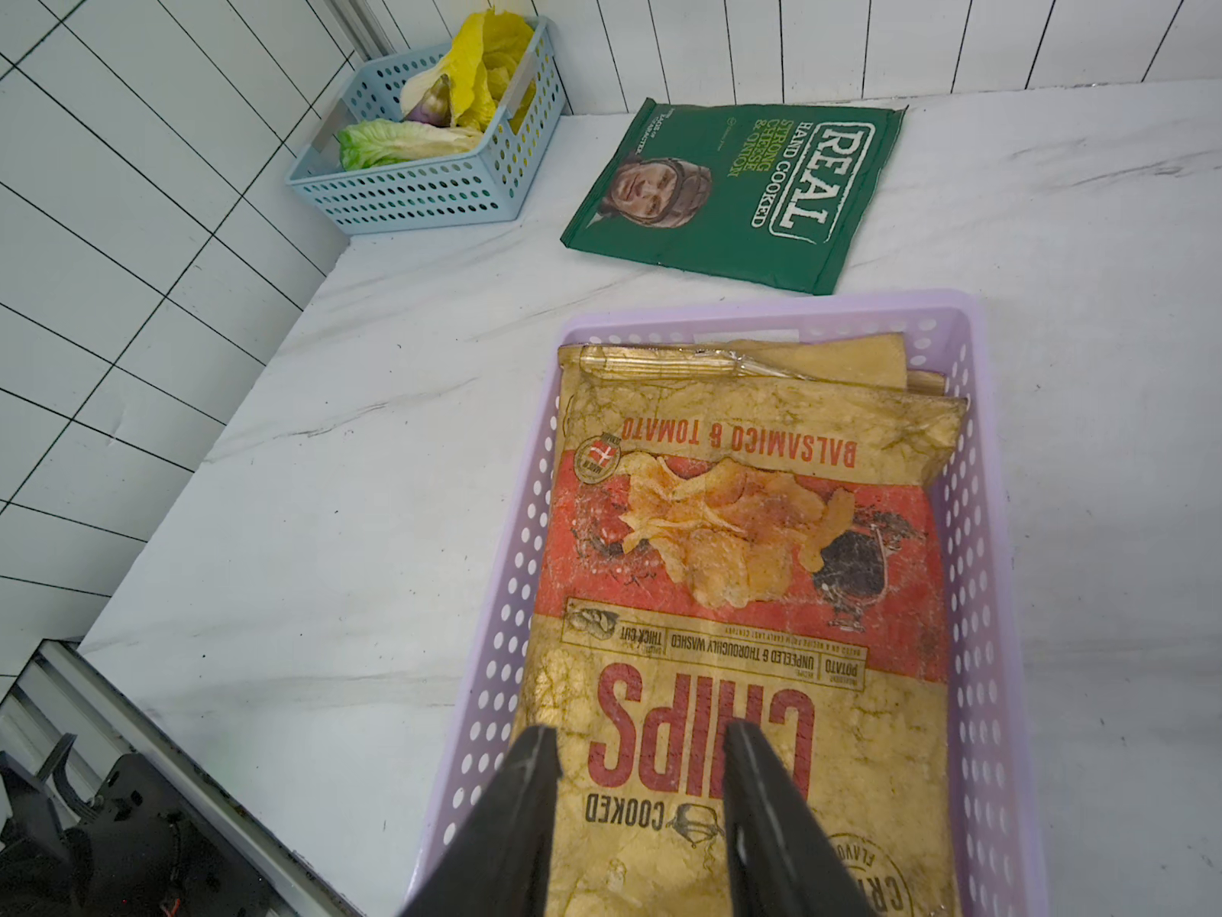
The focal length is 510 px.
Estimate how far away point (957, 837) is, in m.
0.25
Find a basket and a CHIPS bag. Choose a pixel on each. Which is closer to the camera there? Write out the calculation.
Basket: pixel (462, 189), depth ≈ 55.2 cm
CHIPS bag: pixel (742, 590), depth ≈ 27.0 cm
Comparison: 27.0 < 55.2
Closer to the camera: CHIPS bag
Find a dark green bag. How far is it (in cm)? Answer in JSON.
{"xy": [732, 189], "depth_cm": 48.8}
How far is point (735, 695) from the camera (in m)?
0.26
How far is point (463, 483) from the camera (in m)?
0.44
